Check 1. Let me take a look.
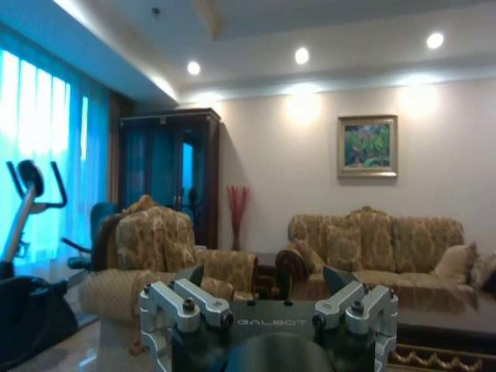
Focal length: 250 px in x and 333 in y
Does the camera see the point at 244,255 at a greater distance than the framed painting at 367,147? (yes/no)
no

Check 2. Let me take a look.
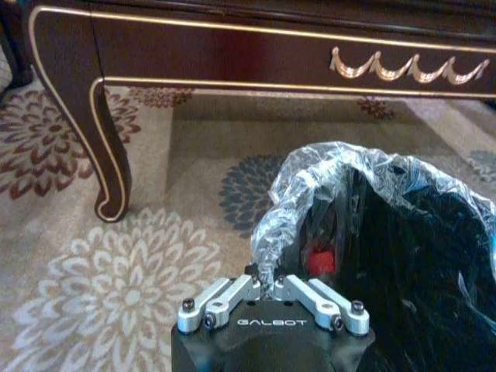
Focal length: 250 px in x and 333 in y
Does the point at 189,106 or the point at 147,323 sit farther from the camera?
the point at 189,106

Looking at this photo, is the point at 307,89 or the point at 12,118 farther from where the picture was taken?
the point at 12,118

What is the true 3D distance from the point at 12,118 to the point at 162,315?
0.89 m

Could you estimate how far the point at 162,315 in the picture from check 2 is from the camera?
0.56 m

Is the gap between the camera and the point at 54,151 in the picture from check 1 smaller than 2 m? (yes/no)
no

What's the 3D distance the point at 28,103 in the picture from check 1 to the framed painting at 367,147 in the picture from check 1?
4.30 m

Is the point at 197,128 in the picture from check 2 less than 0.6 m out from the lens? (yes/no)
no

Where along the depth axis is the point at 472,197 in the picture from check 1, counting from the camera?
3.23 m

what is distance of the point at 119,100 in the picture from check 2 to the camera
1.10 m

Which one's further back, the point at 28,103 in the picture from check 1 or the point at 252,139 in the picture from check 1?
the point at 252,139 in the picture from check 1

